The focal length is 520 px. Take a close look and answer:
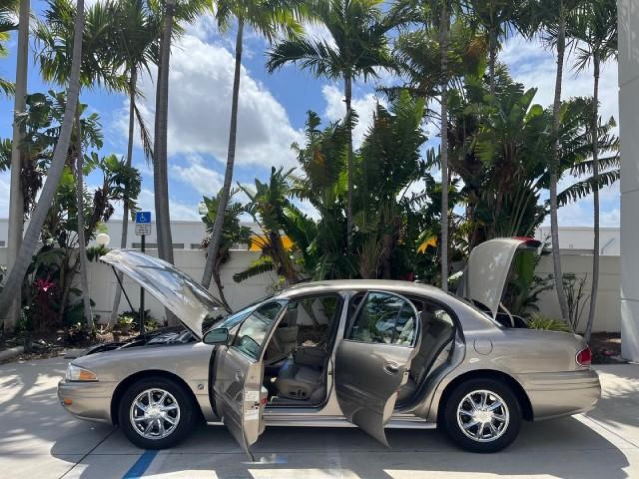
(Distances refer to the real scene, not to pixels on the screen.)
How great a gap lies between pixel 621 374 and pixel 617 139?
5.81m

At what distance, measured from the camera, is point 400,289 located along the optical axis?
16.8 ft

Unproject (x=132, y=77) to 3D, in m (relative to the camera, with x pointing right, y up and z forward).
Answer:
(-4.48, 3.87, 12.52)

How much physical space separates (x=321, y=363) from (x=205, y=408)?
136 cm

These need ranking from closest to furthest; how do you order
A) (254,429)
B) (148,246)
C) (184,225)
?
(254,429)
(148,246)
(184,225)

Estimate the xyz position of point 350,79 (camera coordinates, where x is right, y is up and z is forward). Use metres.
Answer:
(0.67, 3.49, 11.43)

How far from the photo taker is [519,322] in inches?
233

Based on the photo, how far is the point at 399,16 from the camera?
10.5 metres

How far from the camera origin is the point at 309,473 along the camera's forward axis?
4414 millimetres

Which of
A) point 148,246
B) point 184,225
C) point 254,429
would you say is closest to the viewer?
point 254,429

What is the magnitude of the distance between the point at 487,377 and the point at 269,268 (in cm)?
796

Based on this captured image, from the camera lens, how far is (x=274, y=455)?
4805 mm

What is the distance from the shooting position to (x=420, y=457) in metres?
4.76

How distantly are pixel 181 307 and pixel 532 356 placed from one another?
338cm

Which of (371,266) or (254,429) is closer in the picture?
(254,429)

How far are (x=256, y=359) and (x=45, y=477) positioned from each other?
2033mm

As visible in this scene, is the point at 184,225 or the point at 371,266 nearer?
the point at 371,266

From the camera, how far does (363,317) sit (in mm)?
4949

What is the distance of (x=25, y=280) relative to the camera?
1234 centimetres

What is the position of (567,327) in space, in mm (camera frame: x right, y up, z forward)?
(4481, -1590, 9445)

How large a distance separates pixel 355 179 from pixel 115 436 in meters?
7.36

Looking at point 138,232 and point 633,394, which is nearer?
point 633,394

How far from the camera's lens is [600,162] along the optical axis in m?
11.6
